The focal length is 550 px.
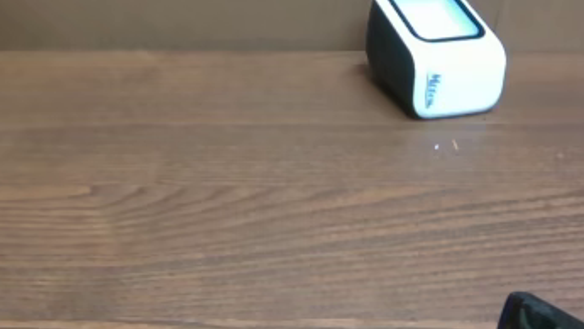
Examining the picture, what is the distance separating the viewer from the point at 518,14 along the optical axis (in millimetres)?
635

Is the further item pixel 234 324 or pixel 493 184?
pixel 493 184

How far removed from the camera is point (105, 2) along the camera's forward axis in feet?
1.869

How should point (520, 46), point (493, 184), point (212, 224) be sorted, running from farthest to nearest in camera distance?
point (520, 46), point (493, 184), point (212, 224)

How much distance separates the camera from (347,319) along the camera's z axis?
0.312m

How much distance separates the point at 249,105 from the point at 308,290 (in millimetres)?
221

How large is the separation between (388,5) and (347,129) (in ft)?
0.405

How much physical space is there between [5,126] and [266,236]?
0.254 meters

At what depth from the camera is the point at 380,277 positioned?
34.1 centimetres

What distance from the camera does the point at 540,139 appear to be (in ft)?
1.614

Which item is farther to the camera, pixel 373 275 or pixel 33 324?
pixel 373 275

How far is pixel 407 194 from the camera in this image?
41.2 cm

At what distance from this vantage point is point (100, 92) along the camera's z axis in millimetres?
502

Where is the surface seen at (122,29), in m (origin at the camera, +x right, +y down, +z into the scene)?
(-0.190, -0.151, 0.590)

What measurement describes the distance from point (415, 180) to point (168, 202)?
0.183 metres

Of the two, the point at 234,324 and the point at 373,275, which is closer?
the point at 234,324

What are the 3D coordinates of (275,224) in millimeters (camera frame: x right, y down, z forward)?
(-13, 39, 371)

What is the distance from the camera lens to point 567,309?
33.7 cm

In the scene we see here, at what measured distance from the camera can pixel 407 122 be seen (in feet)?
1.639

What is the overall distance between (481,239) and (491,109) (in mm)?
191

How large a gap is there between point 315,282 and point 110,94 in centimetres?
28.3

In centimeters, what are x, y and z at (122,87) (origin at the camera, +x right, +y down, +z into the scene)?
(-16.5, -7.5, 51.6)

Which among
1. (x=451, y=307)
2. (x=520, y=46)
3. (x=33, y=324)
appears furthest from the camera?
(x=520, y=46)
